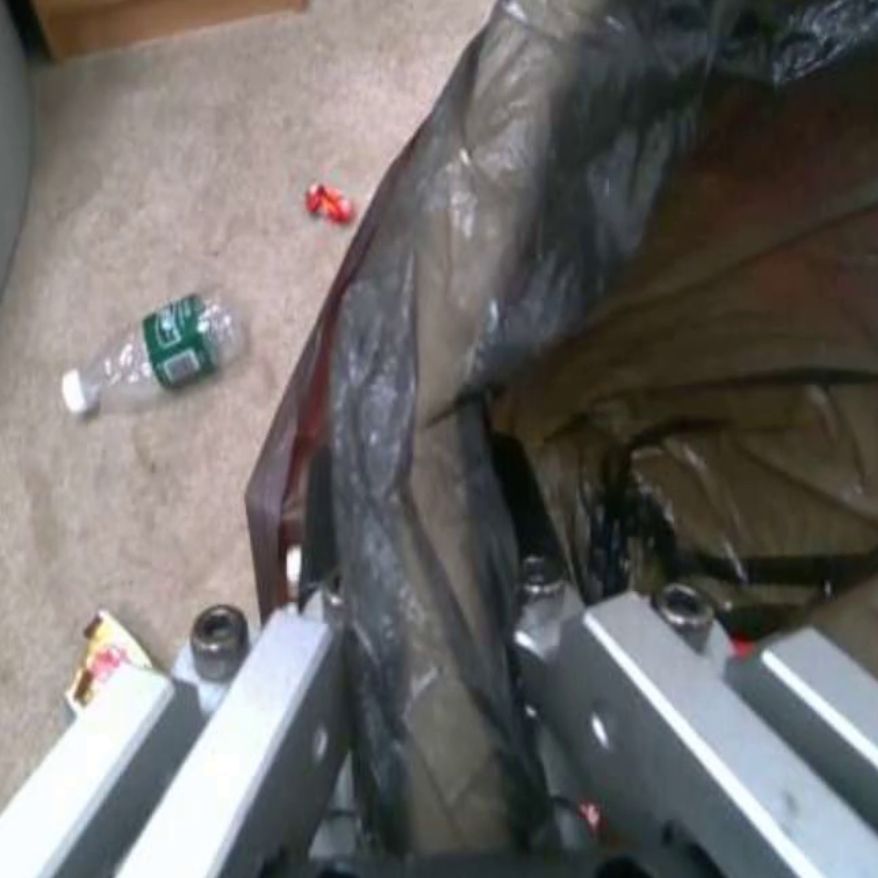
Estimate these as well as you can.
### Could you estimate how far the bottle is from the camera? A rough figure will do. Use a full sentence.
The distance between the camera and the bottle comes out to 68 cm.

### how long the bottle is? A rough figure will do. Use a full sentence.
The estimate for the length of the bottle is 19 cm.

